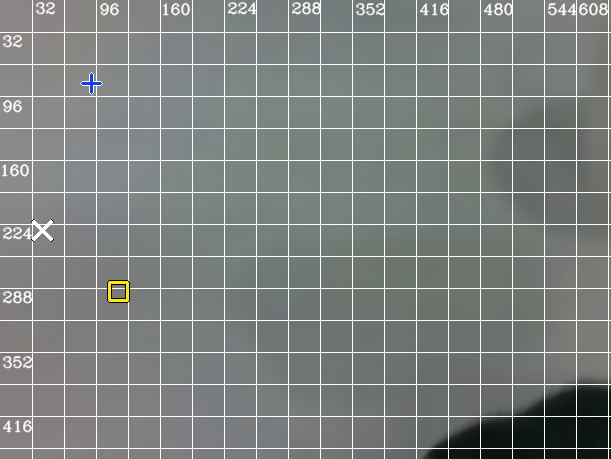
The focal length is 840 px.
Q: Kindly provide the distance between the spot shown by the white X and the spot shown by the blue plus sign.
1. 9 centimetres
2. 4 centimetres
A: 1. 9 centimetres
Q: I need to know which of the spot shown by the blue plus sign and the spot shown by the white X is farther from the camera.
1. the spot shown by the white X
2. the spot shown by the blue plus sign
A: 2. the spot shown by the blue plus sign
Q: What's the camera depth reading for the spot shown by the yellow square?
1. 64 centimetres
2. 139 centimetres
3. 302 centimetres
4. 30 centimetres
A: 4. 30 centimetres
